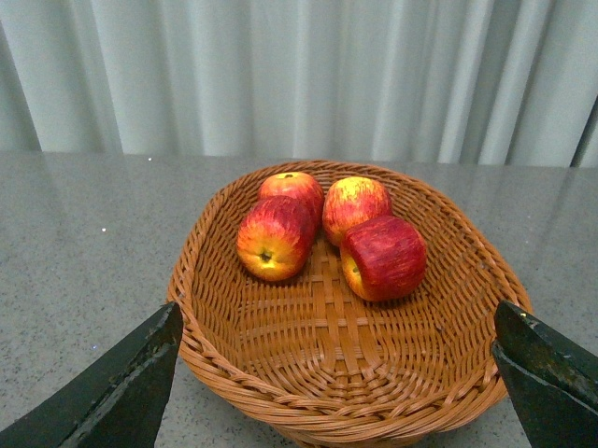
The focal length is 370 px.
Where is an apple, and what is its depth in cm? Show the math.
Pixel: (383, 249)
Edge pixels: (341, 258), (425, 258)
Span in the image = 425 − 341 = 84 px
True span ≈ 6.8 cm
Depth = focal length × true span / span in the image = 370 × 6.8 / 84 = 30.0 cm
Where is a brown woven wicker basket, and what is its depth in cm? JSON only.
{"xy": [333, 368], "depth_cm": 25.7}
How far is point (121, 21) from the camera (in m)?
0.571
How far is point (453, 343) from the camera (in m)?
0.266
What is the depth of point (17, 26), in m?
0.567
